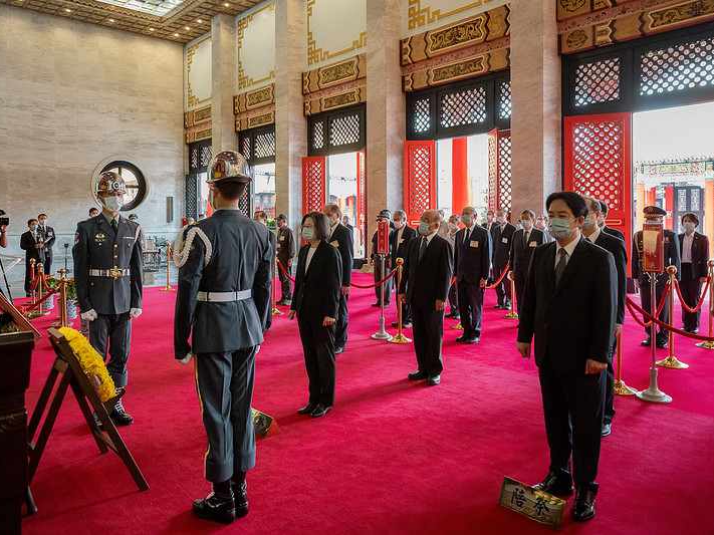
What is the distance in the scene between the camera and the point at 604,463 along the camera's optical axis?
11.0ft

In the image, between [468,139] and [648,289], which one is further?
[468,139]

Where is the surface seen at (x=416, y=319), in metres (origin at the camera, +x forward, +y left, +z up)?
(5.09, -0.55, -0.49)

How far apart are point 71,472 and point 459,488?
2266 mm

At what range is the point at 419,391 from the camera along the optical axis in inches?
187

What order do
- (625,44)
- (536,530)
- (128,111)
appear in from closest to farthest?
(536,530) < (625,44) < (128,111)

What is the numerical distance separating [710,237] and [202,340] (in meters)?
18.1

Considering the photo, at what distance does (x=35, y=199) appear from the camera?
15548 mm

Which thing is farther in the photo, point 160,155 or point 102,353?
point 160,155

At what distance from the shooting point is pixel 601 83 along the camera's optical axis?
8959 mm

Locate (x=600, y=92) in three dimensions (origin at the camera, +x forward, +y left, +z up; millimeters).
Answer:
(9006, -3981, 2866)

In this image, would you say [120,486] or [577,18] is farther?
[577,18]

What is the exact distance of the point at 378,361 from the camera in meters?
5.79

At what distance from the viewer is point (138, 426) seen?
155 inches

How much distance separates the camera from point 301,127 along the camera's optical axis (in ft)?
46.9

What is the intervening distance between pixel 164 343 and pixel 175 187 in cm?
1287

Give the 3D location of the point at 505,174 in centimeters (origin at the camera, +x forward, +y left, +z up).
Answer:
(1015, -275, 173)

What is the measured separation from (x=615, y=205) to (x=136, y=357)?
290 inches

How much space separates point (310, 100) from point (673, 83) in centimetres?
839

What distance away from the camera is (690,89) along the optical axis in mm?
8124

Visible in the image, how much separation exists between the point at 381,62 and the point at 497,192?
3904mm

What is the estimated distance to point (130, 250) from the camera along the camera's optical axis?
4120 millimetres

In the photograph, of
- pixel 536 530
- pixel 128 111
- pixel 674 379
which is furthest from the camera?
pixel 128 111
